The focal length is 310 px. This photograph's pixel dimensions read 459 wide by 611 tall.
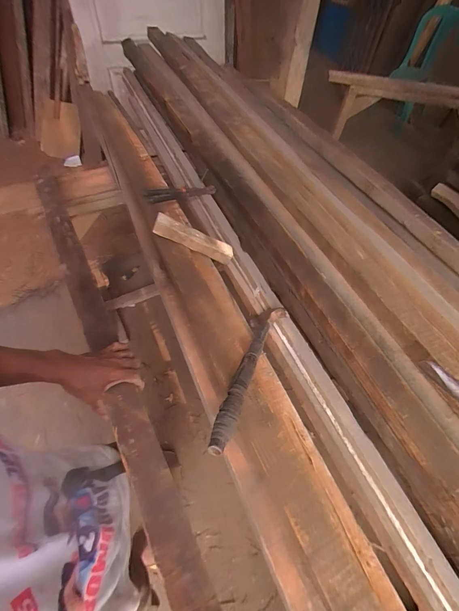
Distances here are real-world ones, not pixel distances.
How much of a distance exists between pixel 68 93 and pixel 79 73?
3.249ft

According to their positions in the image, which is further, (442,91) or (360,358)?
(442,91)

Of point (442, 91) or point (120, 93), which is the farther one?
point (120, 93)

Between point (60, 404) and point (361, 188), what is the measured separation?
140.0cm

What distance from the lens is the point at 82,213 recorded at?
105.9 centimetres

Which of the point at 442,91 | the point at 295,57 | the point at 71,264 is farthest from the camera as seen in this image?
the point at 442,91

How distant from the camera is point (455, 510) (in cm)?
44.0

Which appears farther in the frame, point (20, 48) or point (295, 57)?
point (20, 48)

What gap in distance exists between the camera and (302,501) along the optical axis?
1.478ft

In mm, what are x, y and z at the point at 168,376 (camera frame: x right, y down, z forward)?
(-278, 328, 1418)

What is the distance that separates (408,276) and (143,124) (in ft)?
3.845

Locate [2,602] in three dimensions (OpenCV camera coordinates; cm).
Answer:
(-15.2, 19.9, 20.7)

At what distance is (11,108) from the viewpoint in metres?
2.159

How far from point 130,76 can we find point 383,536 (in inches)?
72.29

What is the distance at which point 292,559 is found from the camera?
45.3cm

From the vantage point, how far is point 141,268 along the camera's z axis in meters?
1.692

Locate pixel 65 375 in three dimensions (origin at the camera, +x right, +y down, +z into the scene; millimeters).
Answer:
(-274, 117, 516)

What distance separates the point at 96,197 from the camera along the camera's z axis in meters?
1.019

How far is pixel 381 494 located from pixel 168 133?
4.128 feet

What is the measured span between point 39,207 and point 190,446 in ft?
3.364

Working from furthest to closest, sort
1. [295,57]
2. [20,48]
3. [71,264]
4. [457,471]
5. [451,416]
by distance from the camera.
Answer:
1. [20,48]
2. [295,57]
3. [71,264]
4. [451,416]
5. [457,471]

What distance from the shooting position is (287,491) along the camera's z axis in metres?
0.462

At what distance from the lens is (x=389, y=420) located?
528 millimetres
